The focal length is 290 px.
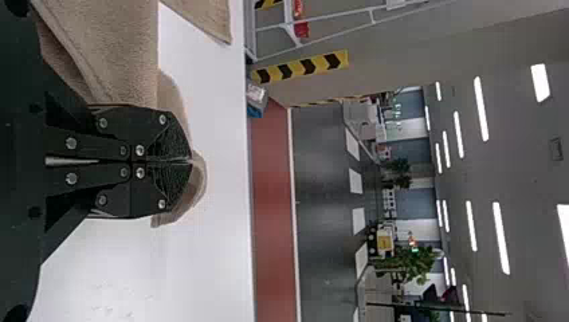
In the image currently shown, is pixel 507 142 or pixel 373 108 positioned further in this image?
pixel 373 108

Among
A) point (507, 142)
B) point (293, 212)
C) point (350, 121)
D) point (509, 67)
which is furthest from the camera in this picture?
point (350, 121)

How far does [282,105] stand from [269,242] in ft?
4.458

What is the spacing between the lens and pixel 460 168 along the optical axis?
26.379ft

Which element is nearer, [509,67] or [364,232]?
[509,67]

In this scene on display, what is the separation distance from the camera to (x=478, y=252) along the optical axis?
23.006ft

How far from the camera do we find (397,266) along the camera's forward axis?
7.913 m

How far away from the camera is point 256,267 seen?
2194mm

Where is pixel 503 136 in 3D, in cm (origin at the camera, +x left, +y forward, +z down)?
(-345.9, 464.6, -38.0)

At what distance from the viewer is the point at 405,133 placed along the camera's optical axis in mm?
12610

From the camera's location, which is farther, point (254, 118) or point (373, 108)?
point (373, 108)

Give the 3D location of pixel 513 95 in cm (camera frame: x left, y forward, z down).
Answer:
(-321.9, 414.0, -91.7)

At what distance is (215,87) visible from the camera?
48.4 centimetres

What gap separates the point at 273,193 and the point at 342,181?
135.24 inches

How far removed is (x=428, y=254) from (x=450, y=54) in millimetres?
7899

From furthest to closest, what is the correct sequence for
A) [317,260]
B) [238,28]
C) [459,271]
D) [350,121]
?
[459,271] → [350,121] → [317,260] → [238,28]

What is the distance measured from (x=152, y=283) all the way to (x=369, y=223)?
977.2cm

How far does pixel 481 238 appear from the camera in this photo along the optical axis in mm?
6622

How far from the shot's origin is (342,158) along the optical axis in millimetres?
6068

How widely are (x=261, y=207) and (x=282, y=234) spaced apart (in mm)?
491

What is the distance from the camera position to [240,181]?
0.526m

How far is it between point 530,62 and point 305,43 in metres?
1.766

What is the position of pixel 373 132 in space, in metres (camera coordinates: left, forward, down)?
(-2.427, 8.340, -0.791)
